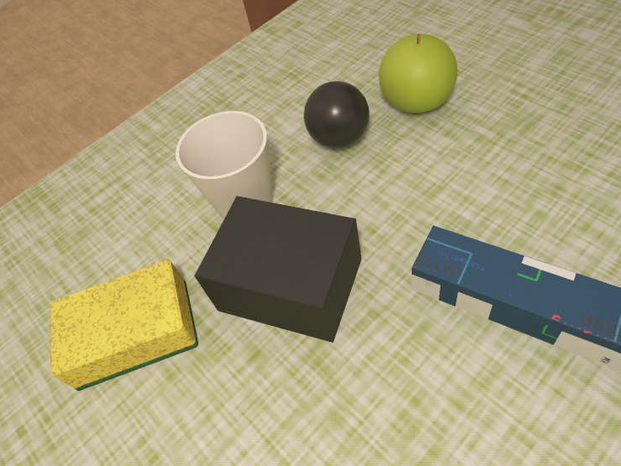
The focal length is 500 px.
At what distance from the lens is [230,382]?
1.321ft

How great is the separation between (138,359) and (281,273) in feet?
0.46

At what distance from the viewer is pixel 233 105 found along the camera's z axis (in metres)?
0.60

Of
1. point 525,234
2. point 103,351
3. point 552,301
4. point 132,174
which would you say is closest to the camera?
point 552,301

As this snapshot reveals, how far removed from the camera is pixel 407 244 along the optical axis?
0.45 meters

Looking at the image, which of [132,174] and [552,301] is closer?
[552,301]

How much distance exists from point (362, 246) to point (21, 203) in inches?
15.10

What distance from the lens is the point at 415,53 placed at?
1.601ft

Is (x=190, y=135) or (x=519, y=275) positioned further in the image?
(x=190, y=135)

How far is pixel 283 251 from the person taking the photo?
0.39 m

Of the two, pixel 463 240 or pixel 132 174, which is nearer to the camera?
pixel 463 240

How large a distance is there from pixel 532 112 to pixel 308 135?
0.765ft

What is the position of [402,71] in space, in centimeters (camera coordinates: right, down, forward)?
(8.9, -15.8, 49.2)

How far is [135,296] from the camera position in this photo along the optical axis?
41.5 centimetres

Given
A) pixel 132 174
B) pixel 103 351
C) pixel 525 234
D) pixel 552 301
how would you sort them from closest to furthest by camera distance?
pixel 552 301 → pixel 103 351 → pixel 525 234 → pixel 132 174

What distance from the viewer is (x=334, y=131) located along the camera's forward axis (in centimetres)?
48.7

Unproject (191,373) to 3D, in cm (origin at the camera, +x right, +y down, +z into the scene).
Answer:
(-9.7, 11.5, 41.2)

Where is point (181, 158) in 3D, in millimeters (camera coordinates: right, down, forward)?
(-114, -66, 446)

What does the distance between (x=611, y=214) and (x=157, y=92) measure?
1.57 metres

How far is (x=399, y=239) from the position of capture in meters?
0.46

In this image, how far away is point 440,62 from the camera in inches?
19.17

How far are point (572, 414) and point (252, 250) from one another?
25.8cm

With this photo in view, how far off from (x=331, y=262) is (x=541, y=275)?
156 millimetres
